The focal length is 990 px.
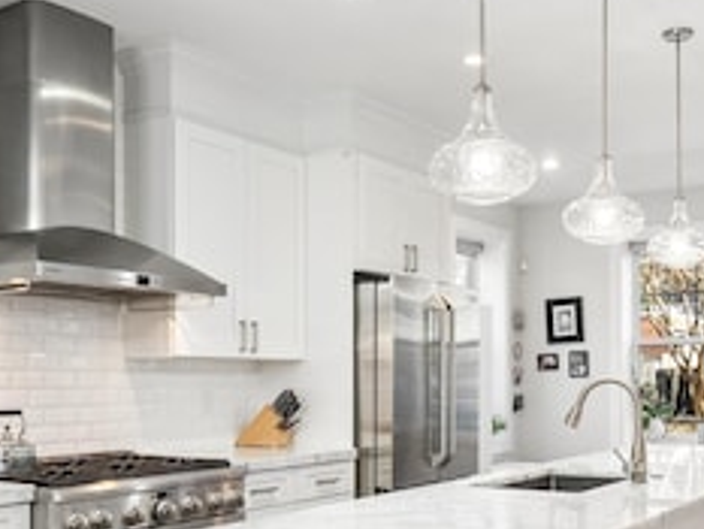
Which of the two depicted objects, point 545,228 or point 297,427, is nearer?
point 297,427

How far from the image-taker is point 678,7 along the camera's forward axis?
3.82 metres

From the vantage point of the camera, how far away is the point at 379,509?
2470mm

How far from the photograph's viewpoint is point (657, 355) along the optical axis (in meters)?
7.25

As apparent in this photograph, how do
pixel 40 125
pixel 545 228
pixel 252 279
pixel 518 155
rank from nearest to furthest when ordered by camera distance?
1. pixel 518 155
2. pixel 40 125
3. pixel 252 279
4. pixel 545 228

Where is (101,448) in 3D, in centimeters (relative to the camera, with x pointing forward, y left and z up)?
(435, 107, -80)

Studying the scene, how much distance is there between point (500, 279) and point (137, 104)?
12.3 feet

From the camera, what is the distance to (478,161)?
2840mm

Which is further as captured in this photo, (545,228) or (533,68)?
(545,228)

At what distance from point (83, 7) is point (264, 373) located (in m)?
1.97

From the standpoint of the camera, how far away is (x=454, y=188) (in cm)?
289

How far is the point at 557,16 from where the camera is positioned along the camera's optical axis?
3952 mm

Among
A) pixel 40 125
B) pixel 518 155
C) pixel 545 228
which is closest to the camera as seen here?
pixel 518 155

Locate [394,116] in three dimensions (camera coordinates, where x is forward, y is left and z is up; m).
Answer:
(5.35, -0.24, 0.77)

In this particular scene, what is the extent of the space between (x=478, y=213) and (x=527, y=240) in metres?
0.74

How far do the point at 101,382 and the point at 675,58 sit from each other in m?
2.90

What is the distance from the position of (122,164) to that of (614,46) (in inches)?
87.7

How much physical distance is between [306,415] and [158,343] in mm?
924

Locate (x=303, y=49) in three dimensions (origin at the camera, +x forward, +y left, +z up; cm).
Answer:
(443, 19, 91)

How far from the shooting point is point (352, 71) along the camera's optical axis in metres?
4.70

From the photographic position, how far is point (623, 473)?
10.8ft

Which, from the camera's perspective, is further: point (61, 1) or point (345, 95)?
point (345, 95)

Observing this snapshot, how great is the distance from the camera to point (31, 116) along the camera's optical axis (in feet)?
13.0
